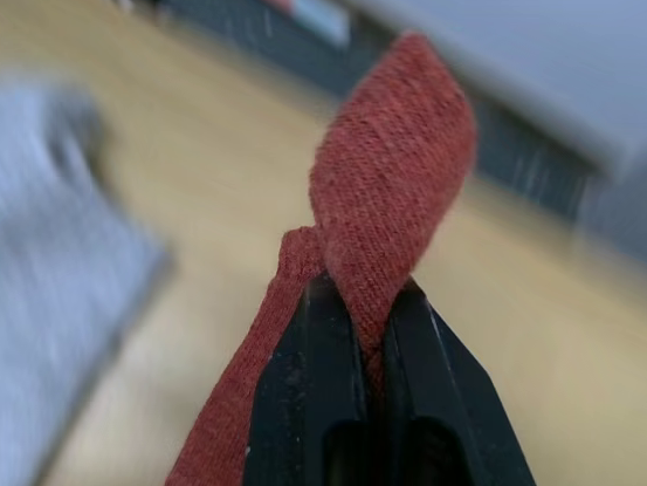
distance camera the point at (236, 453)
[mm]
About 88 mm.
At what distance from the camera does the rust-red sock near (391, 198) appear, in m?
0.07 m from the camera.
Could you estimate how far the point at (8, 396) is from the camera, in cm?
Maybe 12 cm.
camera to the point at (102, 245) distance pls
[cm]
Around 14 cm.
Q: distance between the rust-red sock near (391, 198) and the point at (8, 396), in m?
Approximately 0.12 m.
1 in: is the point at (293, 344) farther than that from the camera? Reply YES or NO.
YES.
